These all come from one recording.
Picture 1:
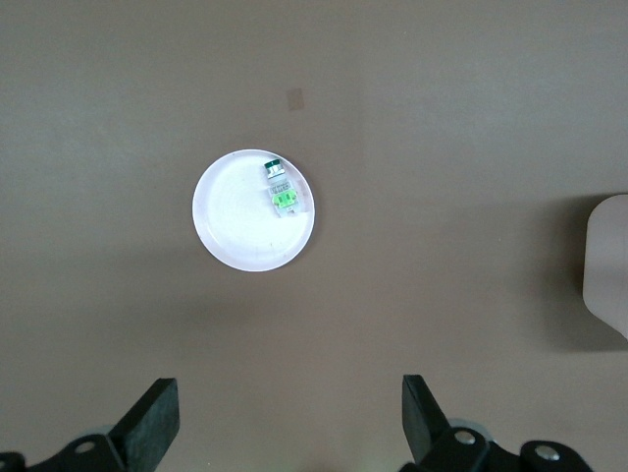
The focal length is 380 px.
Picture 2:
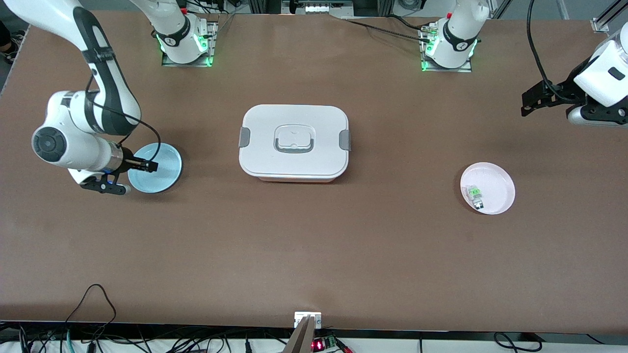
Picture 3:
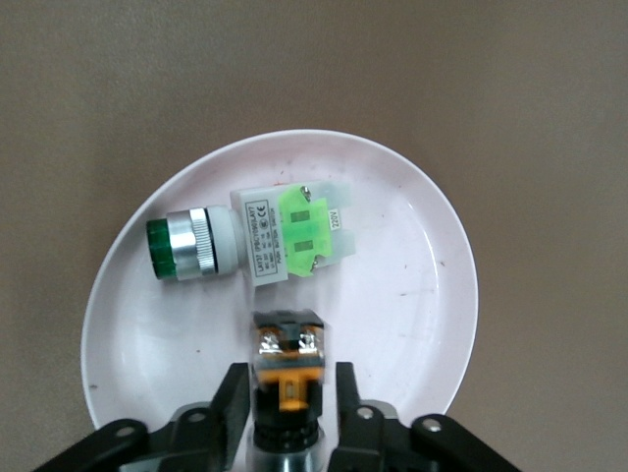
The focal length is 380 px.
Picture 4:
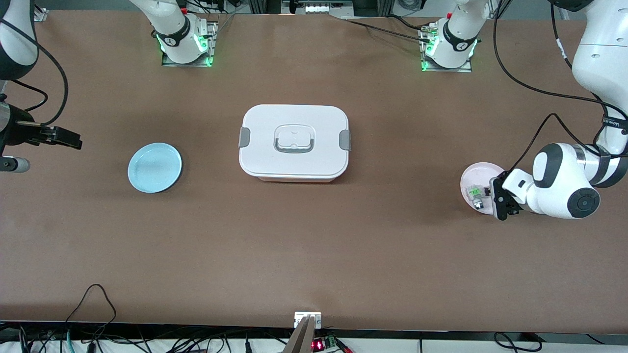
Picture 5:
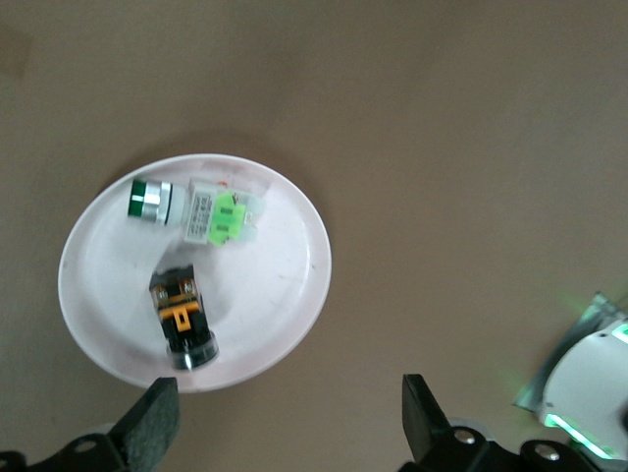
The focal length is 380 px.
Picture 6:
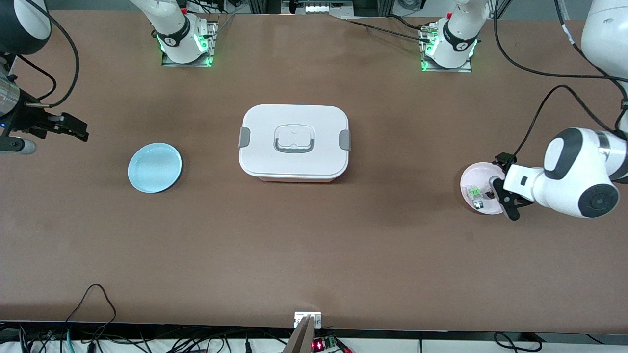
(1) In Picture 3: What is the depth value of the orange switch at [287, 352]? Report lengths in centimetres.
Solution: 13.9 cm
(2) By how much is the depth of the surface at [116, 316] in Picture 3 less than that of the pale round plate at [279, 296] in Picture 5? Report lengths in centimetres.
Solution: 16.5 cm
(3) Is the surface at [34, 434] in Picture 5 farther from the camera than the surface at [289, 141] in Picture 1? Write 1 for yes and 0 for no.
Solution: 0
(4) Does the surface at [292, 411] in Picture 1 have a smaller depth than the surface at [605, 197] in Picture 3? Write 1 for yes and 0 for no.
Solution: 0
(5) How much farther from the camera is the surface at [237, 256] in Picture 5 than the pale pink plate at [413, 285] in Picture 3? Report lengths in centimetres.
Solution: 8.3 cm
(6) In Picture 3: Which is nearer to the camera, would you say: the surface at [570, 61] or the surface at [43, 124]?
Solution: The surface at [43, 124]
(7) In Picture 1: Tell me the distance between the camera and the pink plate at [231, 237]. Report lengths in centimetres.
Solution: 59.9 cm
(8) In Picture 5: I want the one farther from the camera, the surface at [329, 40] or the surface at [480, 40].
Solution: The surface at [480, 40]
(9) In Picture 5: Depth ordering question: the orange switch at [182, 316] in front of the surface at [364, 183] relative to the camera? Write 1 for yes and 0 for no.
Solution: 1
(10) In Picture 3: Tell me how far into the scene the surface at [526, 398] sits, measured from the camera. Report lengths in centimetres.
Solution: 25.6 cm
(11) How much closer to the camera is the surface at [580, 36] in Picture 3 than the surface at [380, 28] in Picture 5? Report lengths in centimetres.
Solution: 4.4 cm
